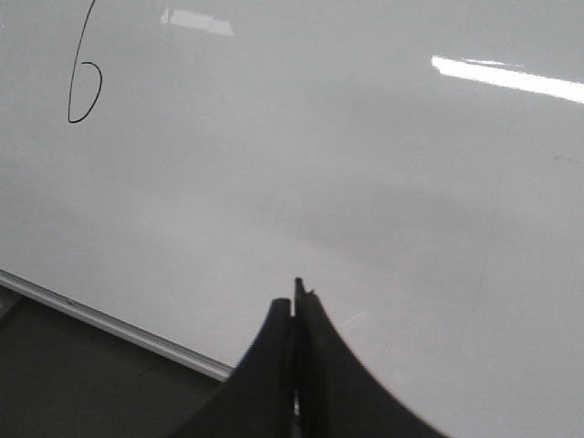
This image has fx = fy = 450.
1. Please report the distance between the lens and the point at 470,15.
about 0.280 metres
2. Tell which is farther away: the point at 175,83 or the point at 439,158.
the point at 175,83
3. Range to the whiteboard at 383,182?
about 0.322 metres
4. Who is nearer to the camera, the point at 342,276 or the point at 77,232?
the point at 342,276
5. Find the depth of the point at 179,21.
about 0.349 metres
